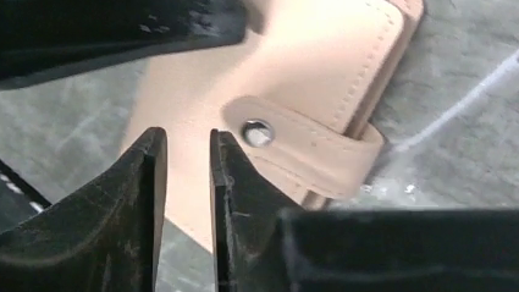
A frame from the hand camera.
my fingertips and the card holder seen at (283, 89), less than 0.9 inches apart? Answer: Nope.
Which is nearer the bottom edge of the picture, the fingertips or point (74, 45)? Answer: The fingertips.
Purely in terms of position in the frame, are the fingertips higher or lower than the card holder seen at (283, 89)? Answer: Lower.
